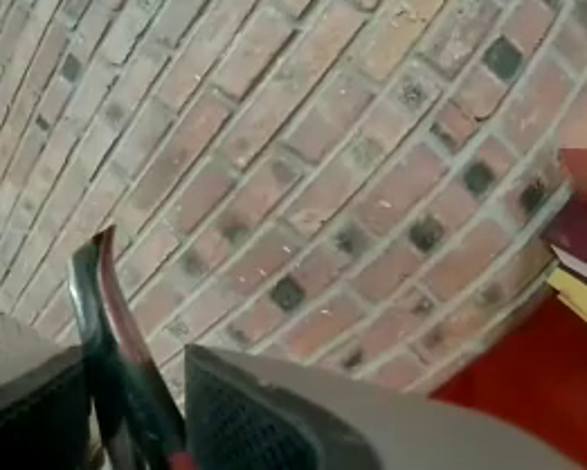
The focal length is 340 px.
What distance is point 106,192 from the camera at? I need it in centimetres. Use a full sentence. Looking through the camera, point 106,192 is about 45 cm away.
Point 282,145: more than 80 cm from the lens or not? No
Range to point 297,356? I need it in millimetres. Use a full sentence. The range from the camera to point 297,356 is 485 mm.
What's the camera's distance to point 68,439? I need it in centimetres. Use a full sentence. The camera is separated from point 68,439 by 9 cm.
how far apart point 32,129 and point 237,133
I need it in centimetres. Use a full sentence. The actual distance between point 32,129 and point 237,133 is close to 36 cm.
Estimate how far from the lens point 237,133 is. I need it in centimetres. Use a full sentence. From the lens, point 237,133 is about 41 cm away.
